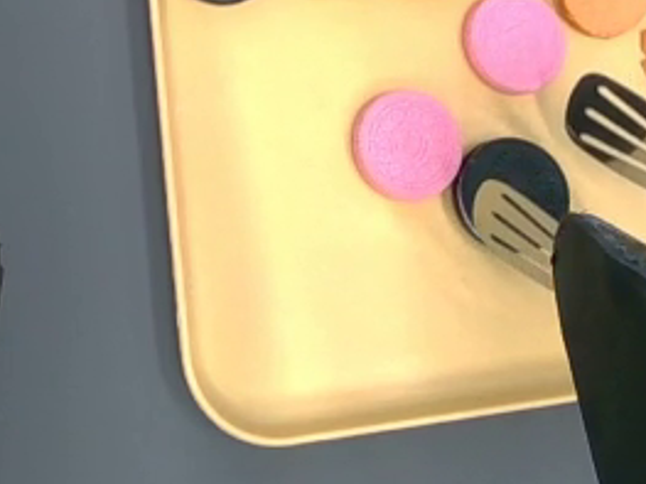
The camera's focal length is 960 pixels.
Prompt: For this image, determine the depth of the spot at pixel (504, 443).
Response: 38.9 cm

Prompt: Any idea how far the spot at pixel (504, 443) is from the spot at pixel (384, 183)?
Response: 11.1 cm

Prompt: Tell me the distance from the camera to the spot at pixel (558, 1).
Response: 40.8 cm

Prompt: Is the spot at pixel (561, 160) further back in the scene than the spot at pixel (79, 185)? Write 1 for yes and 0 for no.
Response: 1

Prompt: I want to know how far the spot at pixel (539, 418) is from the camera.
Response: 39.4 cm

Prompt: Find the distance between the spot at pixel (384, 183) and the camera.
Response: 37.5 cm

Prompt: Estimate depth: the spot at pixel (433, 128).
Response: 38.2 cm

